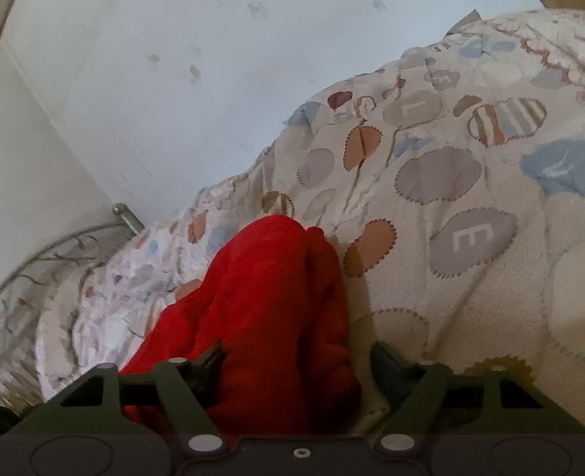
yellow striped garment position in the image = Not in the image
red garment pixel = (264, 300)
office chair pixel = Not in the image
